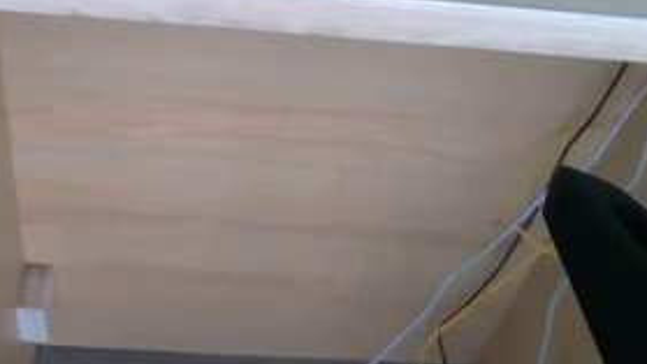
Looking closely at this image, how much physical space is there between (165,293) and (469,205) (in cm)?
44.2

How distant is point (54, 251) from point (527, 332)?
675 mm

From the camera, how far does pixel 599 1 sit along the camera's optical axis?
0.305 metres

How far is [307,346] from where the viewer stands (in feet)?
4.002

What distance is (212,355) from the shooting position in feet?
3.942

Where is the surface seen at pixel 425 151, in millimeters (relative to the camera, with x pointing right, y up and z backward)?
(118, 32, -974)

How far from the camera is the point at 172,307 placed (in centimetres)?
112.3

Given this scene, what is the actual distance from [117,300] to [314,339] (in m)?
0.319

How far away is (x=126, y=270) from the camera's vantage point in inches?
41.51

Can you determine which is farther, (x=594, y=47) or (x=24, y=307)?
(x=24, y=307)

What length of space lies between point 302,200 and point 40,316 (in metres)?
0.387

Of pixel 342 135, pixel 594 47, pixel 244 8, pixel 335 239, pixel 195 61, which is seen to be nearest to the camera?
pixel 244 8

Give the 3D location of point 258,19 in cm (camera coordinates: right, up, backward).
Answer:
(-2.4, 5.6, -27.5)

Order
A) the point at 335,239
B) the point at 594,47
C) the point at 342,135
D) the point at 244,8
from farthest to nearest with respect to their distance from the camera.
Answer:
1. the point at 335,239
2. the point at 342,135
3. the point at 594,47
4. the point at 244,8

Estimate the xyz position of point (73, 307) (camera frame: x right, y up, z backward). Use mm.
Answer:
(-377, -191, -1098)

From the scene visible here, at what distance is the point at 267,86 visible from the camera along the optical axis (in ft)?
2.890

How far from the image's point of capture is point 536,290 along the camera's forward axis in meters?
1.114

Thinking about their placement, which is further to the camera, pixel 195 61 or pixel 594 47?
pixel 195 61

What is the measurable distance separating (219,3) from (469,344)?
106.5cm

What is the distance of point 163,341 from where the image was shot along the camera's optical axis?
1180 mm

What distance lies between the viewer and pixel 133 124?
0.885m

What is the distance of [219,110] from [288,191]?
0.158 m
